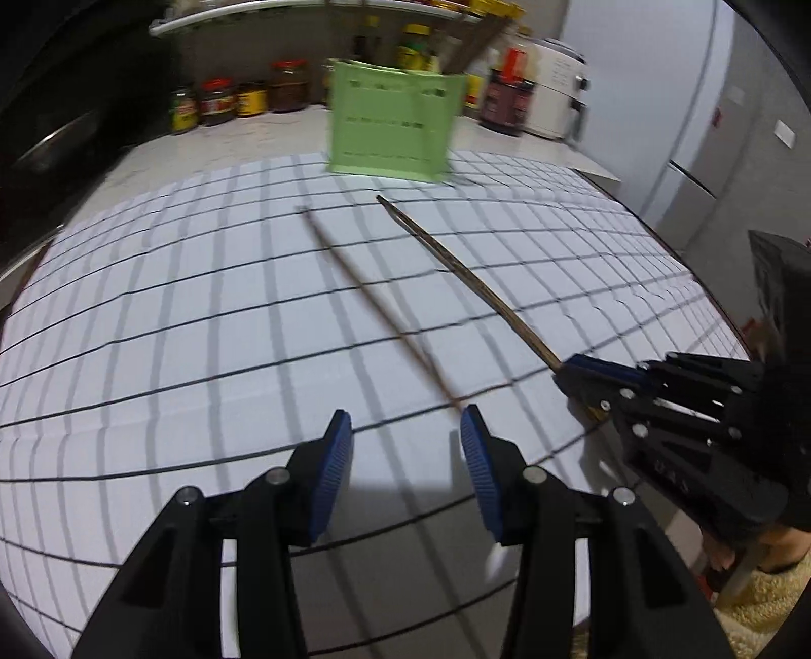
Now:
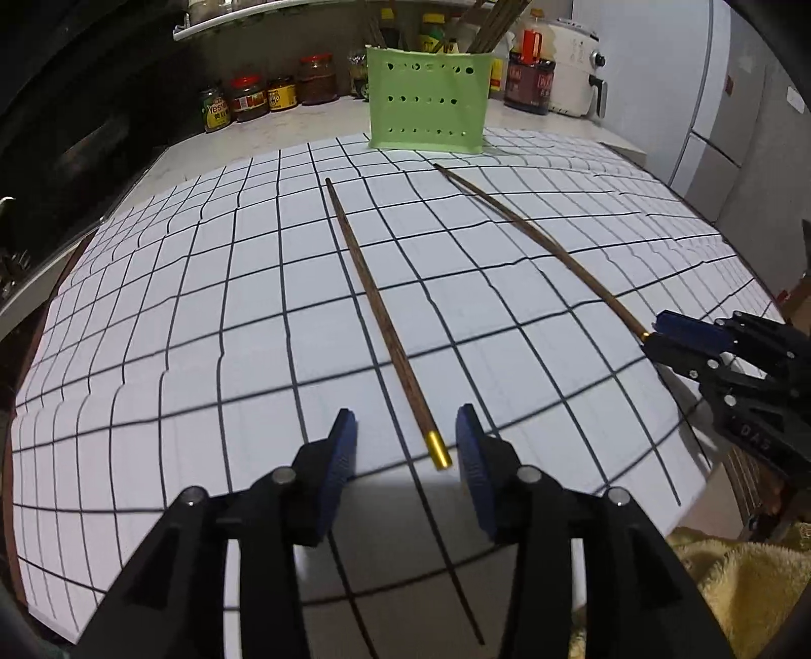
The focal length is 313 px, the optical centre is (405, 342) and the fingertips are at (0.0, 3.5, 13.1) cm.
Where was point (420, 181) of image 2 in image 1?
[367, 217]
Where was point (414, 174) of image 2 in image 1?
[361, 208]
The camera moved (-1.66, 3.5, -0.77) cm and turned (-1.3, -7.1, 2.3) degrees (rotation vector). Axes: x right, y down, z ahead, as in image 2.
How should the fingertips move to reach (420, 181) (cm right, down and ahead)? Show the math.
Same point in image 1: (367, 217)
Lens distortion: too large to triangulate
Depth ≈ 26.4 cm
Right of the camera ≈ 1.5 cm
Down from the camera ≈ -15.0 cm
Offset = (right, down, depth) − fingertips = (1.5, -15.0, 26.4) − (0.0, 3.5, 13.1) = (1.5, -18.5, 13.3) cm
Between the fingers? no
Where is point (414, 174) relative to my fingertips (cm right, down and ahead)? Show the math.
Same point in image 1: (361, 208)
Lens distortion: too large to triangulate
Depth ≈ 27.3 cm
Right of the camera ≈ 0.9 cm
Down from the camera ≈ -16.3 cm
Offset = (right, down, depth) − fingertips = (0.9, -16.3, 27.3) − (0.0, 3.5, 13.1) = (0.9, -19.8, 14.2) cm
Between the fingers? no
